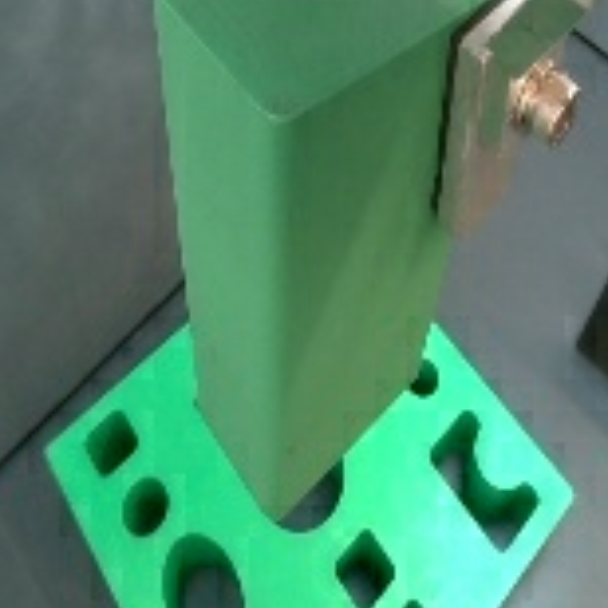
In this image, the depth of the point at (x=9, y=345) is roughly 40.9 cm.
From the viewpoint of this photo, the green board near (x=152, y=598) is 35.2 cm away.
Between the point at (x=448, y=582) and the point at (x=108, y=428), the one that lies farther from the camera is the point at (x=108, y=428).
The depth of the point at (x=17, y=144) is 37.6 cm.
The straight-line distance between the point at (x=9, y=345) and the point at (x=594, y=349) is 40.3 cm.
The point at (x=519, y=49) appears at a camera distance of 11.5 cm.
